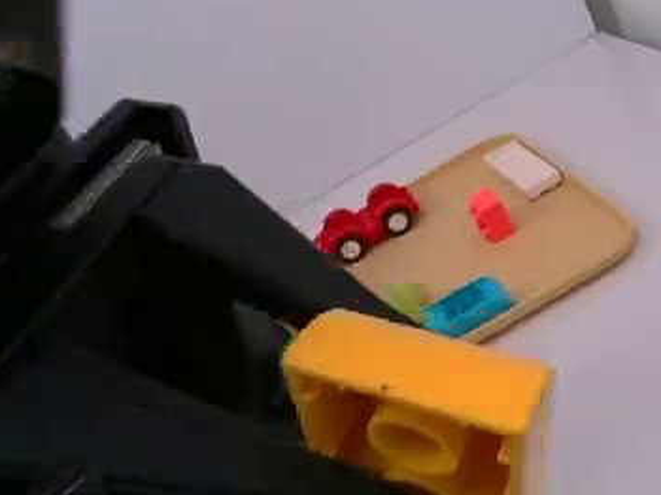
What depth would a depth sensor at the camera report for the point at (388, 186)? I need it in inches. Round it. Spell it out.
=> twenty-seven inches
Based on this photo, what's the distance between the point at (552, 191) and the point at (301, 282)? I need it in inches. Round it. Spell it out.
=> twenty inches
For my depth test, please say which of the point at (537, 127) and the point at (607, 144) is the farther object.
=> the point at (537, 127)
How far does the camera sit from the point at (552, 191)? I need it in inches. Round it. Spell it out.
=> twenty-three inches
